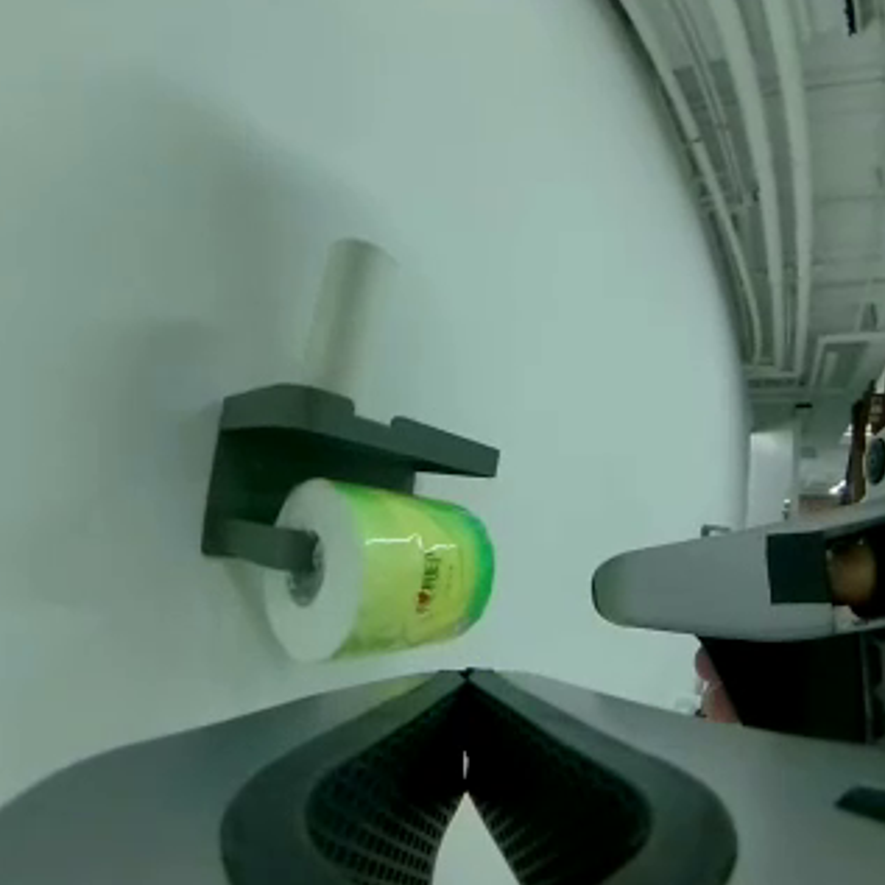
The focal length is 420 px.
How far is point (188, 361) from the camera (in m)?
0.224
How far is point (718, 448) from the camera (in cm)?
179.1
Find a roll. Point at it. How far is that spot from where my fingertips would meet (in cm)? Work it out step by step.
Where the fingertips would meet: pixel (499, 653), depth ≈ 11.0 cm
Roll: pixel (383, 568), depth ≈ 19.2 cm
Forward = object depth - fingertip depth = 19.2 - 11.0 = 8.2 cm
Right of the fingertips ≈ -4.8 cm
Down from the fingertips ≈ -0.2 cm
Distance = √(forward² + right² + down²) = √(8.2² + (-4.8)² + (-0.2)²) = 9.5 cm
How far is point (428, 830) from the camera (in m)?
0.085
